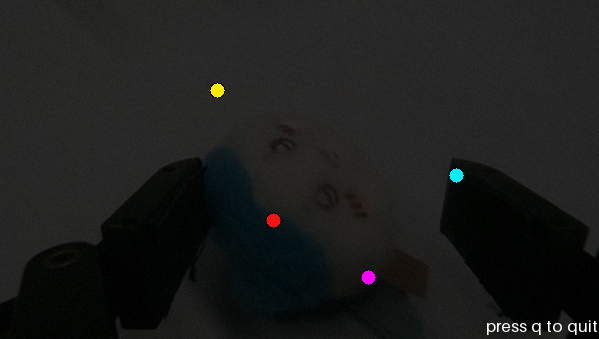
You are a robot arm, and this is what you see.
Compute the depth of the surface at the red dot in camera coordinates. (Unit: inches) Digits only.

3.7

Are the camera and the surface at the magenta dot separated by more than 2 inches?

Yes.

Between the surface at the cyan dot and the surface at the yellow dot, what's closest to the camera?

surface at the cyan dot

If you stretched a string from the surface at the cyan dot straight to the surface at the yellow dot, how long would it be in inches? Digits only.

4.4

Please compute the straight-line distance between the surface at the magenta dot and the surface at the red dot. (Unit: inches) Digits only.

1.3

